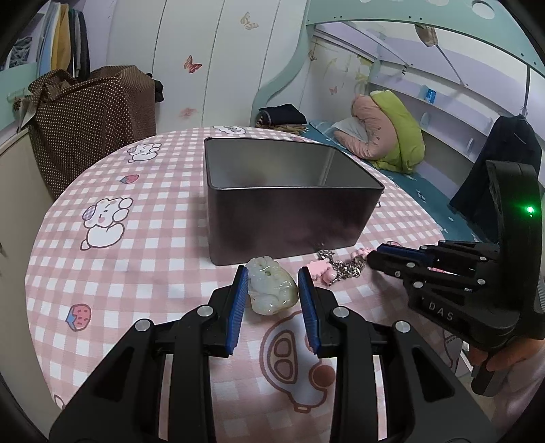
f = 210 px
Tell me if the open grey metal tin @ column 292, row 217 is beyond 30cm from the camera. Yes or no?
Answer: No.
Tell me if the pale green jade pendant @ column 271, row 288 is beyond 20cm from the camera. Yes or no?
Answer: No.
Tell me if the pink checked tablecloth @ column 136, row 259 is beyond 30cm from the camera. Yes or no?
Answer: No.
